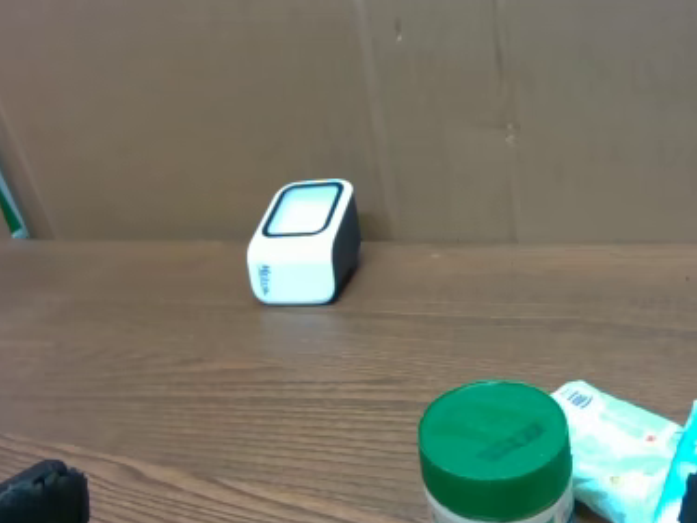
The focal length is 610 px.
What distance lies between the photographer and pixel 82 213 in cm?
96.8

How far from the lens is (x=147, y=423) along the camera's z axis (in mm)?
458

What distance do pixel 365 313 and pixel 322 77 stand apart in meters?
0.274

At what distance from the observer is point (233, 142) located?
0.759 m

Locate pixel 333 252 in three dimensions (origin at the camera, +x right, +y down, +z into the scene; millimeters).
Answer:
(-12, -8, 569)

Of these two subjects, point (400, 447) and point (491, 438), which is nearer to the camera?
point (491, 438)

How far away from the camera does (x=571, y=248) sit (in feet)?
1.937

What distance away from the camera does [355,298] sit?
1.899 ft

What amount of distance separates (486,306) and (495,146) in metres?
0.178

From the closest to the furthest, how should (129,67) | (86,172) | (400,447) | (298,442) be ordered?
1. (400,447)
2. (298,442)
3. (129,67)
4. (86,172)

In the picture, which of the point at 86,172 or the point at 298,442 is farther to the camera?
the point at 86,172

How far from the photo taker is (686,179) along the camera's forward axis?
0.528m

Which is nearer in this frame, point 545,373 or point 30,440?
point 545,373

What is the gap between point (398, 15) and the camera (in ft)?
1.935

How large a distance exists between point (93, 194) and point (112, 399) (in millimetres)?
520

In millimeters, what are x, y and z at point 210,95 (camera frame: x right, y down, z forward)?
(-164, -199, 746)

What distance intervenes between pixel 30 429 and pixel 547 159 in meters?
0.507

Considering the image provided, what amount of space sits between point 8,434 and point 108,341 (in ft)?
0.434

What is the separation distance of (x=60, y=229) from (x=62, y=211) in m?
0.040

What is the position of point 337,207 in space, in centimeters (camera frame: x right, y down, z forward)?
(-0.9, -5.3, 59.6)

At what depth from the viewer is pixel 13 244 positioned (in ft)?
3.250

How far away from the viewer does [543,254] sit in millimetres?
590

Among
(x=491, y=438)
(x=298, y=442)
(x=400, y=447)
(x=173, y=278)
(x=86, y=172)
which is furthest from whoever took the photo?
(x=86, y=172)
